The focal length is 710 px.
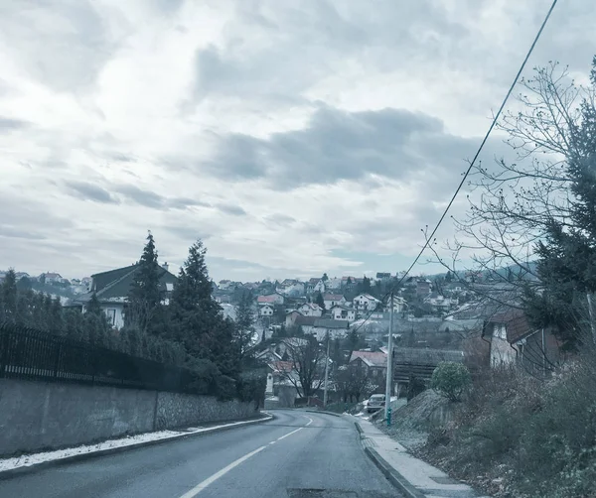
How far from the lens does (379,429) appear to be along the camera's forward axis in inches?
1387

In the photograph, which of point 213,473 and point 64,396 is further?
point 64,396

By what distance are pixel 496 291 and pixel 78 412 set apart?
9.86m

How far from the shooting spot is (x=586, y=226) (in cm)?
1398

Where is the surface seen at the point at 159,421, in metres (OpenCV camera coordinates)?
(-4.66, 5.80, 23.86)

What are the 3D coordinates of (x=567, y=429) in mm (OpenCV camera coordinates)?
(3552, 2375, 9344)

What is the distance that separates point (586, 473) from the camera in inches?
322

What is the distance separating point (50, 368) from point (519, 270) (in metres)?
10.2

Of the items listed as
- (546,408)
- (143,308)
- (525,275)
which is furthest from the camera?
(143,308)

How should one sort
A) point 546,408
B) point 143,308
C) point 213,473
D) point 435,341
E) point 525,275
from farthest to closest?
point 435,341 > point 143,308 > point 525,275 > point 213,473 > point 546,408

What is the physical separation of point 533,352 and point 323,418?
40.5 meters

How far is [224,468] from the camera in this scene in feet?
45.6

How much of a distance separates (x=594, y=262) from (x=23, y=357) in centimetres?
1118

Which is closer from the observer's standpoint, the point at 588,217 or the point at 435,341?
the point at 588,217

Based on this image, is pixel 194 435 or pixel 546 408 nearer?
pixel 546 408

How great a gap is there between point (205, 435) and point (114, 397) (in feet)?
21.7

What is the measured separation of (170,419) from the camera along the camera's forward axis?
2545cm

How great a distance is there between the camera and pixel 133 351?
23094mm

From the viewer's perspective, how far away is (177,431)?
24.3 meters

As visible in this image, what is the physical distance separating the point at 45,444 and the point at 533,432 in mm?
9775

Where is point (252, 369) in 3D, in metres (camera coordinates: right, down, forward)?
(-3.61, 9.64, 56.69)

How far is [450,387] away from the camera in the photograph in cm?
2434

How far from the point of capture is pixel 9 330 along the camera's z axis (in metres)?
13.4
